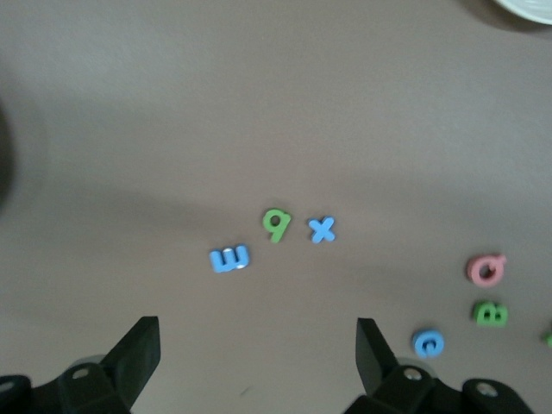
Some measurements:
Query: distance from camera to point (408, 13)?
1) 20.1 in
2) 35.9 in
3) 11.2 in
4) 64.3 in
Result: 3
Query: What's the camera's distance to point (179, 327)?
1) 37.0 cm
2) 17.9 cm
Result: 1
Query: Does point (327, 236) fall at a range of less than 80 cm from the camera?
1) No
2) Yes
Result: 2
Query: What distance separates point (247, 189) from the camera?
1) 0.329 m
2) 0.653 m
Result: 1
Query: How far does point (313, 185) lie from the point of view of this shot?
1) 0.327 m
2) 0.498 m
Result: 1
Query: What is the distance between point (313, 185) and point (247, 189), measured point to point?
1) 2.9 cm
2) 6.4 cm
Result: 2
